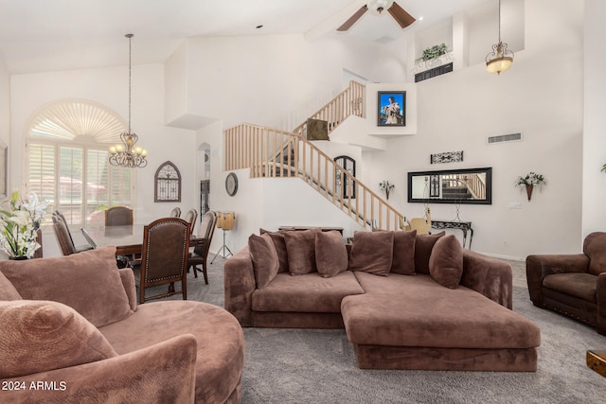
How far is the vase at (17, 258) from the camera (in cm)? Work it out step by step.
Edges: (8, 258), (28, 258)
Real size ≈ 13.5 cm
Size in the image = 28 - 8 = 20 px
Focal length ≈ 310 px
Distance = focal length * real size / size in the image = 310 * 13.5 / 20 = 209.2 cm
